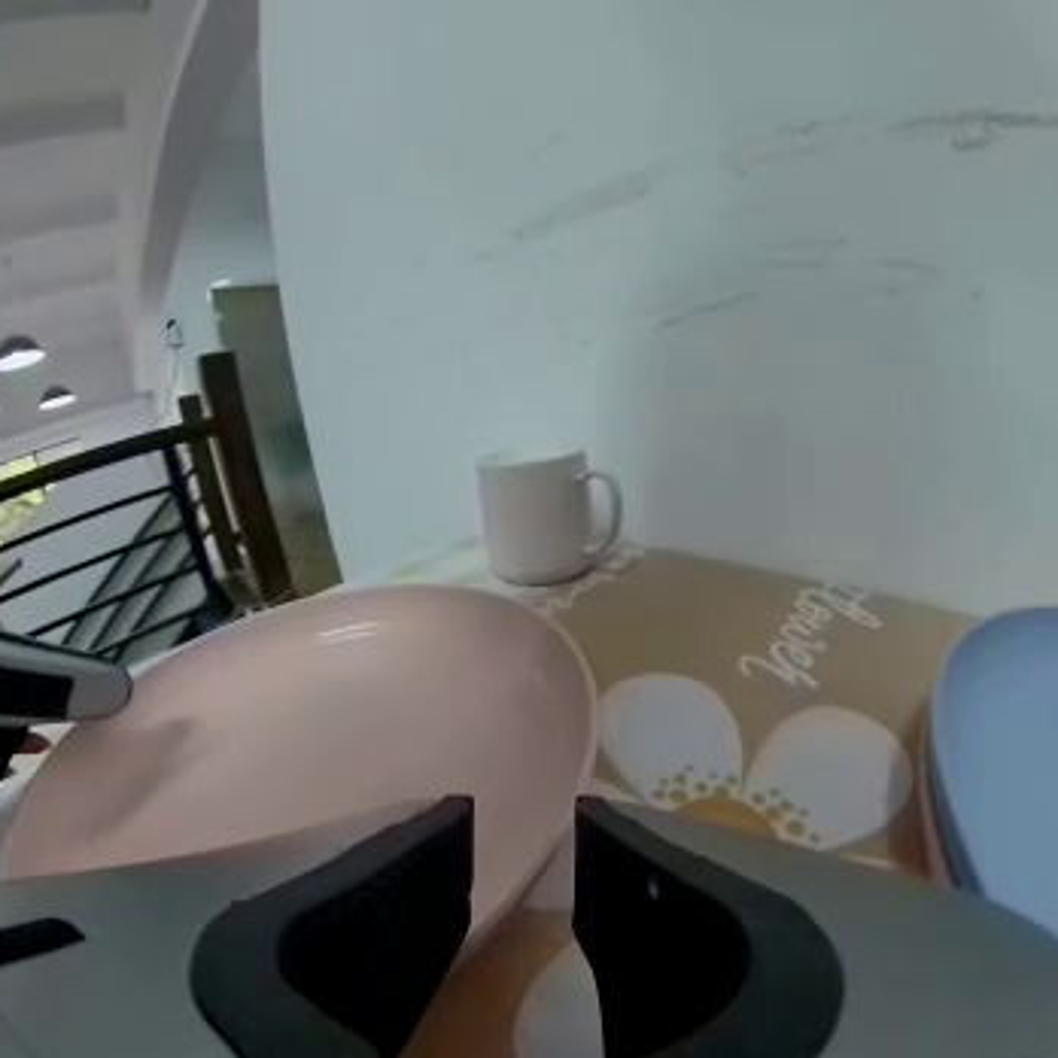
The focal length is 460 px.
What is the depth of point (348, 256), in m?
0.555
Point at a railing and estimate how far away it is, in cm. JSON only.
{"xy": [205, 484], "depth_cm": 266.2}
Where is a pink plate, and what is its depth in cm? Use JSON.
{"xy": [408, 694], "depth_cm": 22.4}
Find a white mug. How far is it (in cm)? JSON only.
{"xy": [536, 506], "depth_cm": 31.2}
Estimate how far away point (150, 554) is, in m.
2.387
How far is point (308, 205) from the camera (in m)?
0.586
